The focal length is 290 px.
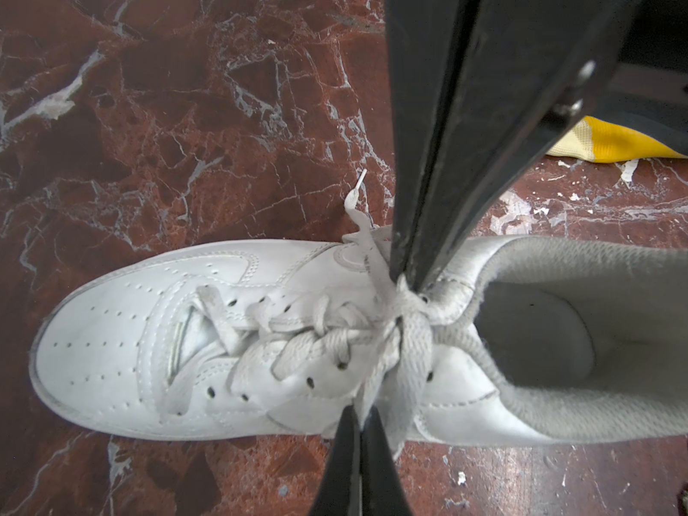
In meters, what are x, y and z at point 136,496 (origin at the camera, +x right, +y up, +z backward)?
(-0.110, -0.119, -0.163)

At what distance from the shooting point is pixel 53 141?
0.720 ft

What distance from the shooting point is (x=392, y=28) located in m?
0.06

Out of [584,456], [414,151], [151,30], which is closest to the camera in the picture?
[414,151]

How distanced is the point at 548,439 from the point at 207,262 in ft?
0.49

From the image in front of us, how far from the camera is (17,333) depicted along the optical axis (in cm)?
18.4

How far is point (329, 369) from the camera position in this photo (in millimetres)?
95

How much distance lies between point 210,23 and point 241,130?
107 mm

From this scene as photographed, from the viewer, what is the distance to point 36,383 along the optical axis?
132 millimetres

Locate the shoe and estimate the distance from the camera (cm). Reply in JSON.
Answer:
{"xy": [129, 330], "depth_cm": 12.7}

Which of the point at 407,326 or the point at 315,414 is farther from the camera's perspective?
the point at 315,414

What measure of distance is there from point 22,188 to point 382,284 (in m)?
0.26

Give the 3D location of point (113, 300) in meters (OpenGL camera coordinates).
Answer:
(-0.102, -0.018, -0.136)

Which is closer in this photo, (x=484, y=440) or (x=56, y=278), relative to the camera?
(x=484, y=440)

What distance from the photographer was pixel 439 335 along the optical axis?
0.08 meters

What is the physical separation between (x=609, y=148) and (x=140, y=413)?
0.34m

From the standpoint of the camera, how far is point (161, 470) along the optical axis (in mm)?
166

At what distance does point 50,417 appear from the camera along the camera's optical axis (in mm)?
173
